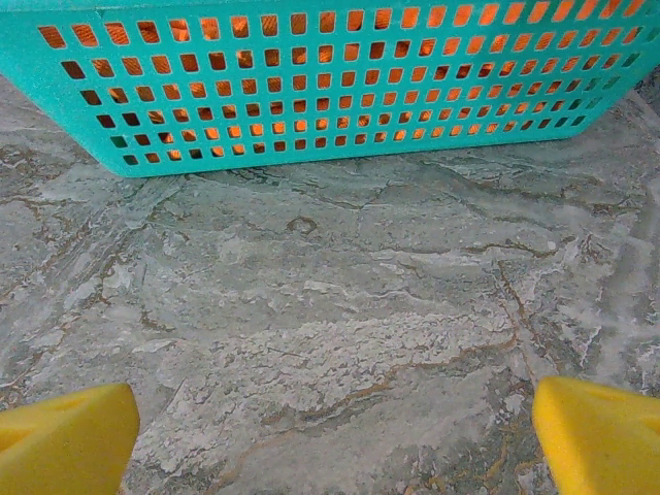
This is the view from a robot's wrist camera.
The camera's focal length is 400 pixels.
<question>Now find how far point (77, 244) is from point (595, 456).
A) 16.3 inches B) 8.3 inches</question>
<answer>B</answer>
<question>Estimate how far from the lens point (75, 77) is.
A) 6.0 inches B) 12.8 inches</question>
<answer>A</answer>
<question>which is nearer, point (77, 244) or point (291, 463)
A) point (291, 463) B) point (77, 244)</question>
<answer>A</answer>
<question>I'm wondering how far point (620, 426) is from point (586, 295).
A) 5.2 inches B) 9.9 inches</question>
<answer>A</answer>
